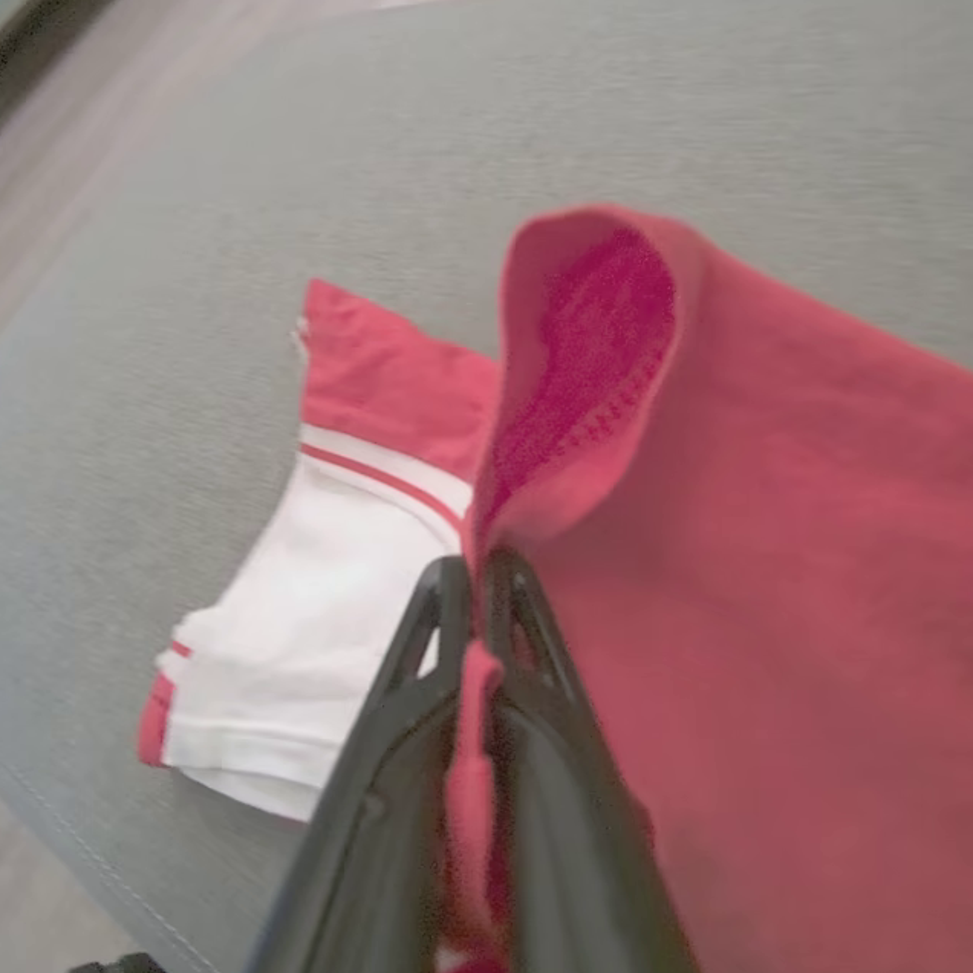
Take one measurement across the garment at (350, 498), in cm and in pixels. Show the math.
True size ≈ 16.6 cm
Endpoints: (230, 795), (418, 333)
Apparent size = √((418 − 230)² + (795 − 333)²) = 499 px
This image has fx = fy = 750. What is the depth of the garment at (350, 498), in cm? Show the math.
Distance = focal length × true size ÷ apparent size = 750 × 16.6 ÷ 499 = 24.9 cm
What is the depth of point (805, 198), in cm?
24.6
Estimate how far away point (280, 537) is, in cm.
26.7
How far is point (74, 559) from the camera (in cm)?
34.3
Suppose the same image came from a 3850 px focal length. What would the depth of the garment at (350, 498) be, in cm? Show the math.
Distance = focal length × true size ÷ apparent size = 3850 × 16.6 ÷ 499 = 128.1 cm
